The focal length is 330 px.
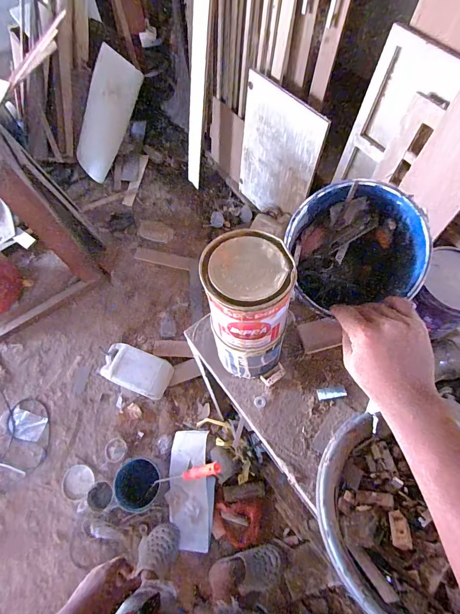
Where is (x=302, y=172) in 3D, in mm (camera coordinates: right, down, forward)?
(334, -617, 1523)

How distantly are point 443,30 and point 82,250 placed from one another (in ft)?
5.854

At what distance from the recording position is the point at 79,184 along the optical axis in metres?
2.381

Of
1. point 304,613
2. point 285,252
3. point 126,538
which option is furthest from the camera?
point 126,538

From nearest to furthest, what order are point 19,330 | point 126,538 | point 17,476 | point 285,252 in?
point 285,252, point 126,538, point 17,476, point 19,330

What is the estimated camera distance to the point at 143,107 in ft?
7.641

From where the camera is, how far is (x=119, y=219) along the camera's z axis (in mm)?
2040

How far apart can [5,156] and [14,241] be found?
86.7 cm

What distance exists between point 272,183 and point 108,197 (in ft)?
3.590

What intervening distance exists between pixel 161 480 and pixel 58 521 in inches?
18.36

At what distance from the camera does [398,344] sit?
353 mm

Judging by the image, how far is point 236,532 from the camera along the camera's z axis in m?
1.299

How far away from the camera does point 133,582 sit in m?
0.647

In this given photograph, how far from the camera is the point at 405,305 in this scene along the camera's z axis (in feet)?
1.242

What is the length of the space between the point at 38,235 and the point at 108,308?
59.7 cm

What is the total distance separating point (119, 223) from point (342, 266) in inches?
69.48

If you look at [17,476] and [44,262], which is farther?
[44,262]

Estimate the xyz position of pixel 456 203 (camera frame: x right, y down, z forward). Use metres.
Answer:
(0.612, -0.279, 0.895)

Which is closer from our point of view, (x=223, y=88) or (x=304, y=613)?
(x=304, y=613)

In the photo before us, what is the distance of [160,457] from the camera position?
1.441 metres

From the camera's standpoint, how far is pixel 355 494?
0.437 metres

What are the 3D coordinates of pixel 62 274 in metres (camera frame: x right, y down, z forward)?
(-0.942, -0.184, 1.864)

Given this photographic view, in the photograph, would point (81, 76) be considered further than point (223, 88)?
Yes
